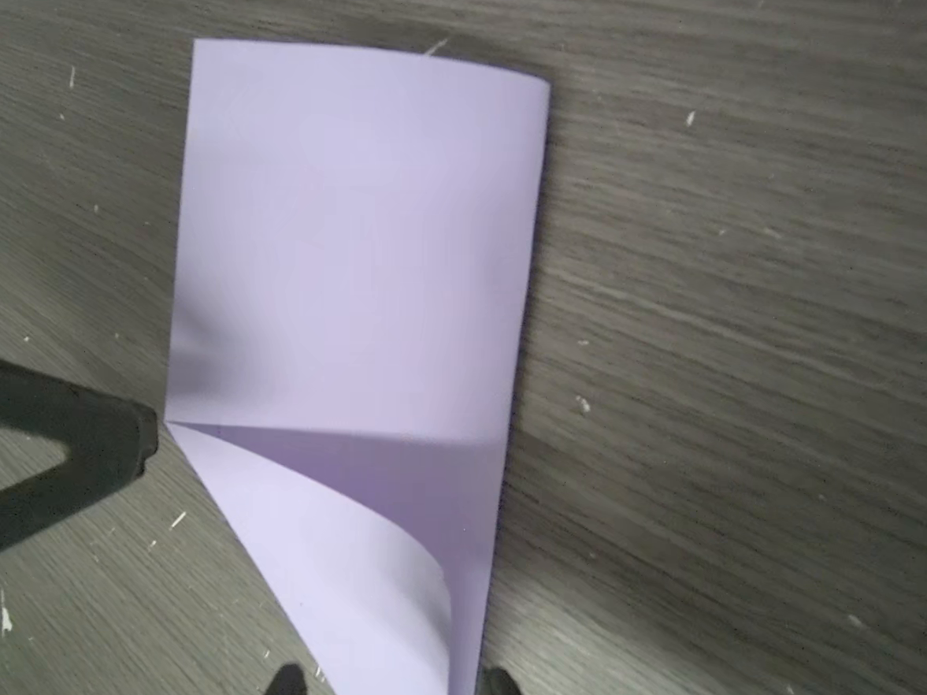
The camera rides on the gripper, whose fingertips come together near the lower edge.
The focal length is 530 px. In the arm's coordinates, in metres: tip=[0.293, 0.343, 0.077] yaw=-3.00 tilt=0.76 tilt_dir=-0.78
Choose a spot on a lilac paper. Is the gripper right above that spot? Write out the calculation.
Lilac paper: pixel (359, 160)
Spot straight below the gripper: (492, 609)
Offset right in the picture ≈ -0.026 m
Offset up in the picture ≈ 0.116 m
Picture right, in the arm's axes = (cos(yaw), sin(yaw)) = (cos(-3.00), sin(-3.00)) = (-0.990, -0.141)
Picture up, in the arm's axes = (-sin(yaw), cos(yaw)) = (0.141, -0.990)
Move = offset right · picture right + offset up · picture up = -0.026 · (-0.990, -0.141) + 0.116 · (0.141, -0.990) = (0.042, -0.111) m
Target = tip + move = (0.293, 0.343) + (0.042, -0.111) = (0.335, 0.232) m
Distance to move = √(0.042² + (-0.111)²) = 0.119 m
Lined up (within 0.02 m)? 0.119 ≥ 0.02, so no
